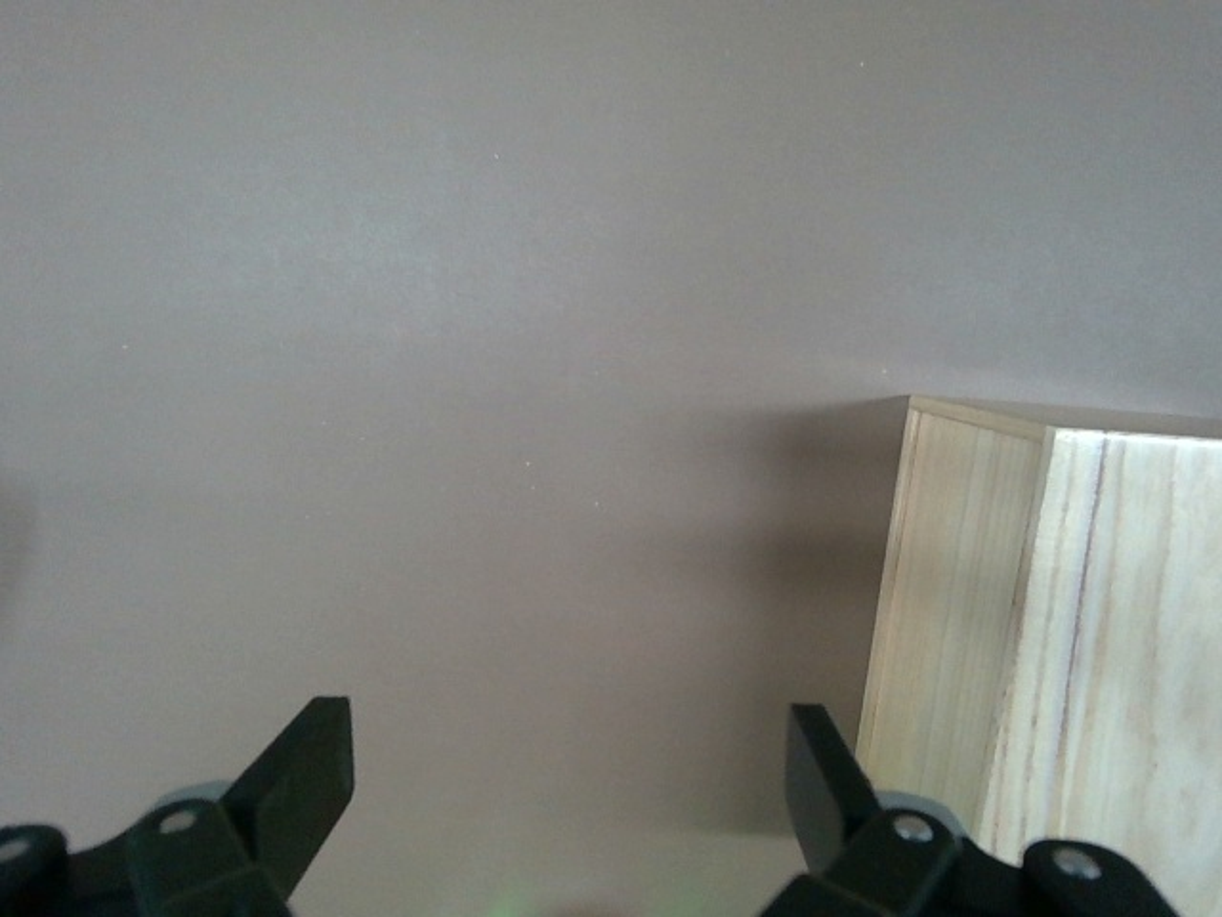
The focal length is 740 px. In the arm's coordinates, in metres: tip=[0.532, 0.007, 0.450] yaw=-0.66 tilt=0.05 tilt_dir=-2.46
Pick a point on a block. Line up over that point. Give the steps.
Block: at (1045, 682)
Going straight down, the gripper lands at: (611, 468)
Gap right in the image ≈ 0.254 m
Gap up in the image ≈ -0.100 m
Image right, in the arm's axes = (cos(yaw), sin(yaw)) = (cos(-0.66), sin(-0.66)) = (0.790, -0.613)
Image up, in the arm's axes = (-sin(yaw), cos(yaw)) = (0.613, 0.790)
Move = gap right · image right + gap up · image up = 0.254 · (0.790, -0.613) + (-0.100) · (0.613, 0.790) = (0.139, -0.235) m
New position = tip + move = (0.532, 0.007) + (0.139, -0.235) = (0.671, -0.228) m
Distance to move = √(0.139² + (-0.235)²) = 0.273 m
Already lined up (within 0.02 m)? 0.273 ≥ 0.02, so no
